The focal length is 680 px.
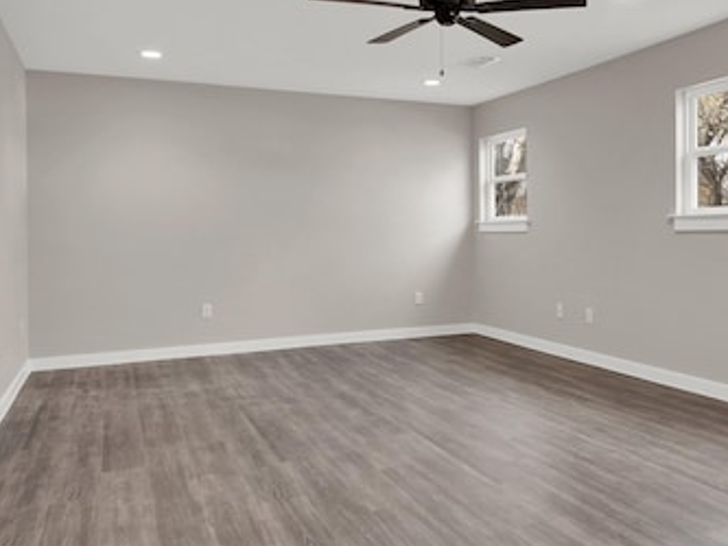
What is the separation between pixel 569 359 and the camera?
5806 mm

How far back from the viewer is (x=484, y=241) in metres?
7.34

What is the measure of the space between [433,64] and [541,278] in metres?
2.21

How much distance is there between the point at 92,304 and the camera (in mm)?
6376

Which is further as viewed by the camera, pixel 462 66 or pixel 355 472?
pixel 462 66

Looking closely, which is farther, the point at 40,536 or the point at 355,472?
the point at 355,472

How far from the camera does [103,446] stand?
3.90m

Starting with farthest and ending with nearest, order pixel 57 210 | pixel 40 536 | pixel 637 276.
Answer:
1. pixel 57 210
2. pixel 637 276
3. pixel 40 536

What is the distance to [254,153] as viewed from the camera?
6789mm

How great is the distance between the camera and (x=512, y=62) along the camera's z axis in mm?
5429

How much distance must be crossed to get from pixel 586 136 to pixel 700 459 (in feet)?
10.6

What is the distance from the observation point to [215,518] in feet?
9.25

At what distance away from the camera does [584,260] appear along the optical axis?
222 inches

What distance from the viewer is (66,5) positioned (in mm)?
4433

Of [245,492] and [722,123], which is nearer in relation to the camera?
[245,492]

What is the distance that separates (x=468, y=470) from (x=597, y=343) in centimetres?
274

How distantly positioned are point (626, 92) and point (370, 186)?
289 cm

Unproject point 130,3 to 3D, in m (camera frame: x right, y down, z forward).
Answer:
(-1.37, -1.62, 4.36)

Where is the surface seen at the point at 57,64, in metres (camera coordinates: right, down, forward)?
(-2.41, -1.69, 5.95)

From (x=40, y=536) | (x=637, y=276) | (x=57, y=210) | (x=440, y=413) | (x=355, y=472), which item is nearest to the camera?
(x=40, y=536)

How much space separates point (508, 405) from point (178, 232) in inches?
145

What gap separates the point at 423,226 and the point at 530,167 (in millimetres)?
1430

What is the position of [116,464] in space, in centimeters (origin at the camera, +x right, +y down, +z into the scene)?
(-118, 94, 358)
